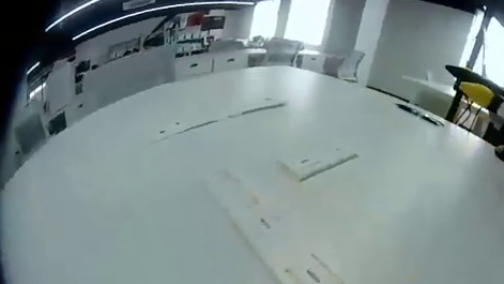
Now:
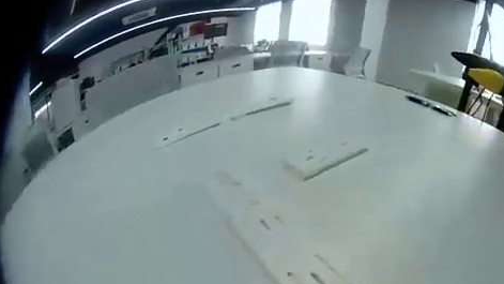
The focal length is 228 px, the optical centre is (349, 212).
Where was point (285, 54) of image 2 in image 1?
[280, 51]
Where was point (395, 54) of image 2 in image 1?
[388, 59]
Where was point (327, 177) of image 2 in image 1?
[322, 180]
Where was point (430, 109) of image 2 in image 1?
[419, 118]
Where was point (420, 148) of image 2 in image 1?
[409, 157]
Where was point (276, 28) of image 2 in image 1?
[273, 25]
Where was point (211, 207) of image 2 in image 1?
[210, 203]
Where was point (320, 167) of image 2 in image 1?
[315, 171]
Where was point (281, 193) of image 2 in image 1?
[278, 194]
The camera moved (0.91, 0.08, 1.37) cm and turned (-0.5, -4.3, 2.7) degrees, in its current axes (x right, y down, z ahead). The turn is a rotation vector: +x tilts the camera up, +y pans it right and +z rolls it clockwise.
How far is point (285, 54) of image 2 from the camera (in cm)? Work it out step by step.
Same point in image 1: (280, 51)
Lens distortion: too large to triangulate
Estimated depth ≈ 203.7 cm
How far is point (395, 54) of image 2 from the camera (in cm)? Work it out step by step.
Same point in image 1: (388, 59)
Lens distortion: too large to triangulate
Estimated depth ≈ 372.8 cm
